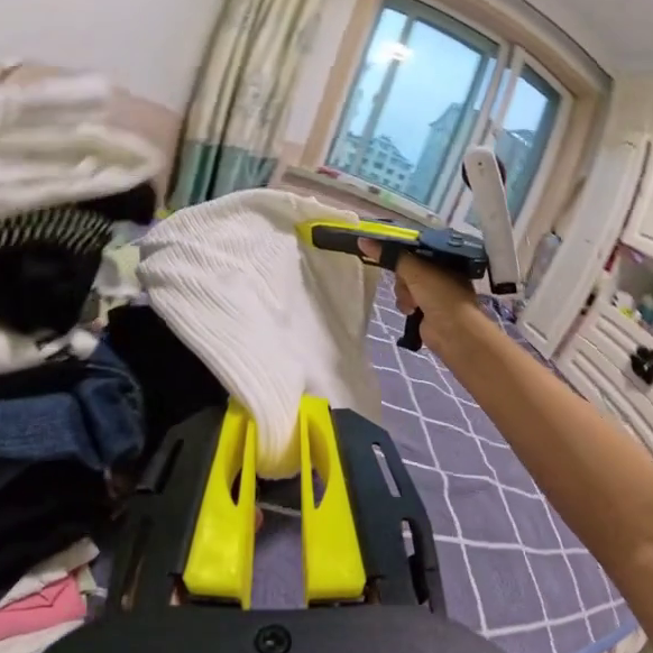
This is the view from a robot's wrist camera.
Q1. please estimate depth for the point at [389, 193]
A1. 198.4 cm

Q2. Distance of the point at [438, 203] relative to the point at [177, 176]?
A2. 164.8 cm

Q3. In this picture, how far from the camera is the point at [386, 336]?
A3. 101.6 cm

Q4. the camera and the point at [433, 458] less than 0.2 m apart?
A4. No

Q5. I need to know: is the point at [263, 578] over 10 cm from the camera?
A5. Yes

